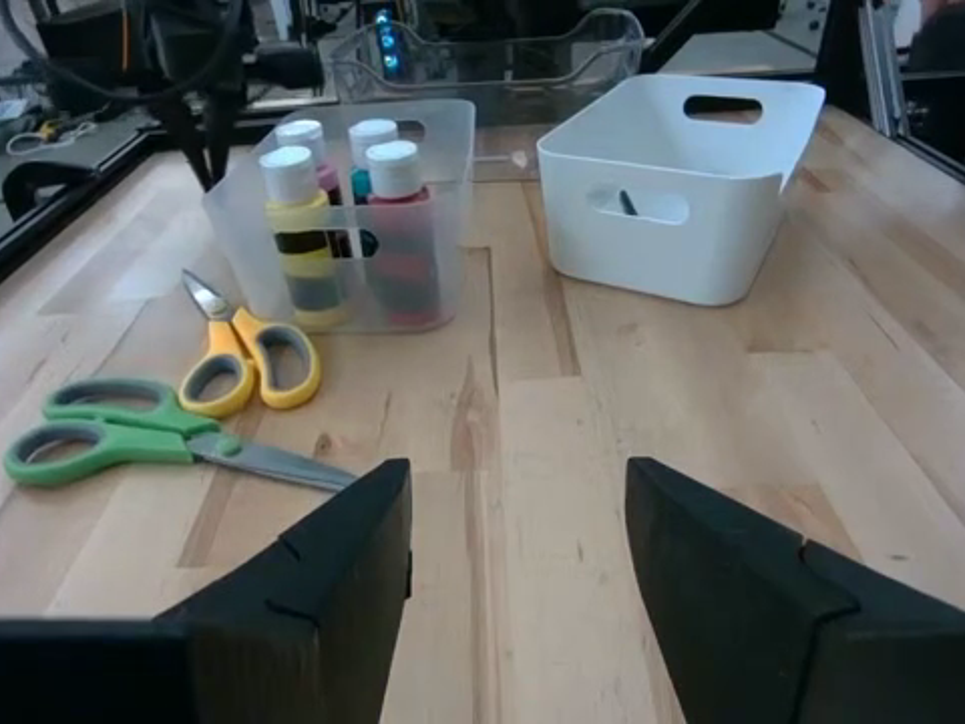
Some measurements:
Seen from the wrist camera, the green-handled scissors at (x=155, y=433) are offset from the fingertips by one hundred fifty-eight millimetres left.
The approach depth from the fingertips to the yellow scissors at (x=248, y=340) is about two hundred fifty-six millimetres.
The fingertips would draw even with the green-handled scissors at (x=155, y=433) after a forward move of one hundred eighty-four millimetres.
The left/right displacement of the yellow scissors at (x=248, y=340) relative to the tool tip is one hundred thirty-three millimetres left.
